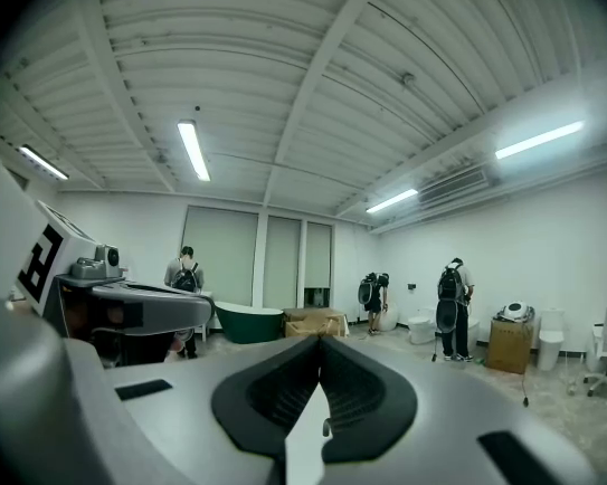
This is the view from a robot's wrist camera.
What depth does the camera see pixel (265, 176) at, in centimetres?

294.7 cm

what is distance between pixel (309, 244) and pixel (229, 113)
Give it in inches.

120.8 in

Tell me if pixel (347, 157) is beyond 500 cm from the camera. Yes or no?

no

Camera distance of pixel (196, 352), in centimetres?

208.2 cm

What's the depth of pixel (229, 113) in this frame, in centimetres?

163.0 cm

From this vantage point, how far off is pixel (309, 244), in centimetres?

411.3 cm

